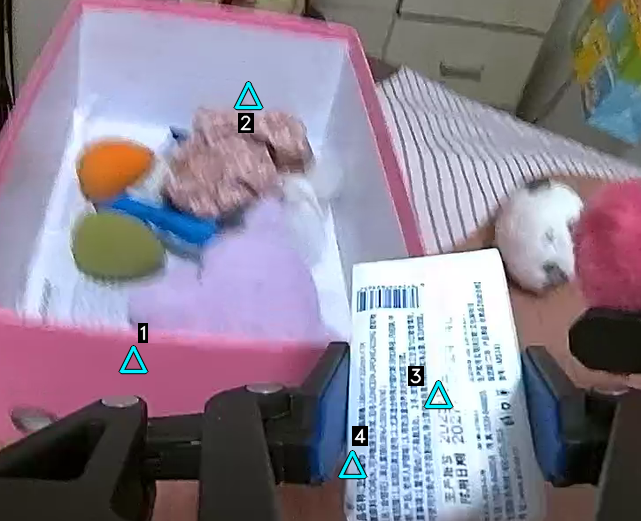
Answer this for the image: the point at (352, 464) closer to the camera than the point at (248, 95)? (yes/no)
Yes
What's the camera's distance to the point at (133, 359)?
0.236 m
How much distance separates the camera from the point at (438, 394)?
0.136 m
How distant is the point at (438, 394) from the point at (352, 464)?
0.023 m
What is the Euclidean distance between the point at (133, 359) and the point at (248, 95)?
0.285 m
